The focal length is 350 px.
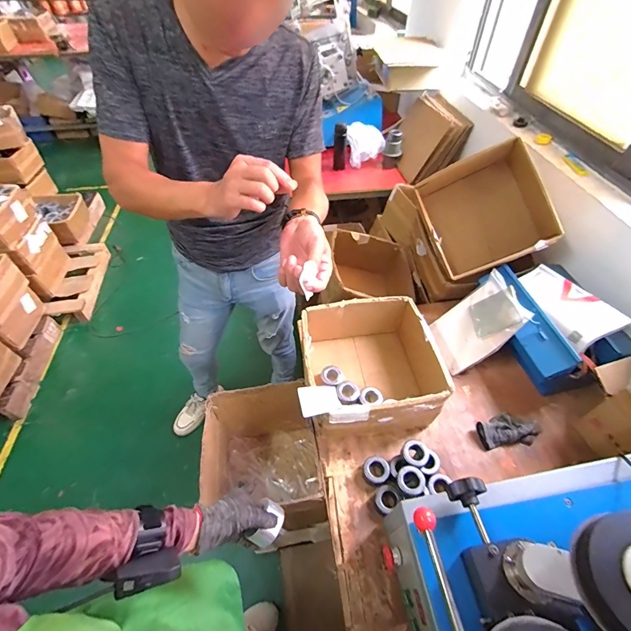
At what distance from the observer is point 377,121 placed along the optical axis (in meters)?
1.858

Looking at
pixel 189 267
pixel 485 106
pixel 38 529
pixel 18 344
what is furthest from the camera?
pixel 18 344

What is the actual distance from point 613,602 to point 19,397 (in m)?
2.044

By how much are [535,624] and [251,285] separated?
2.730 ft

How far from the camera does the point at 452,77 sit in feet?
5.264

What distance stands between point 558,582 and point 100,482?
155.5 cm

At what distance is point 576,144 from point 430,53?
37.39 inches

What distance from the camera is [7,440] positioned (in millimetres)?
1512

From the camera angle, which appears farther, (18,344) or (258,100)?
(18,344)

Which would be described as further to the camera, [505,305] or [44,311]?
[44,311]

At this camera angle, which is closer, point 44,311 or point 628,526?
point 628,526

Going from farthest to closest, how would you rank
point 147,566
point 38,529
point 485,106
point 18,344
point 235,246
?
point 18,344, point 485,106, point 235,246, point 147,566, point 38,529

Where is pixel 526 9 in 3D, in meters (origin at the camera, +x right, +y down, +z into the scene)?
(0.882, -1.281, 1.443)

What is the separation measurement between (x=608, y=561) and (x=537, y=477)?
0.878ft

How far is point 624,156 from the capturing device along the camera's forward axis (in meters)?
0.945

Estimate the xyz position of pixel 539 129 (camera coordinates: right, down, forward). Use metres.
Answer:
(0.785, -0.651, 1.212)

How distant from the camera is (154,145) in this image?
0.676 m

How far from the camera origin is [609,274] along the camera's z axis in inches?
36.03

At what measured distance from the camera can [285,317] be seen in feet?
3.675

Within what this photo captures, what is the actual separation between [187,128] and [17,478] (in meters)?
1.622

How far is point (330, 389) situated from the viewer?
0.805 m

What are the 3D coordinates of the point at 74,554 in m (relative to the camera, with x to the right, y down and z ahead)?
(-0.269, 0.267, 0.390)

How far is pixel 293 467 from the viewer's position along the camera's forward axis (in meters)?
1.124
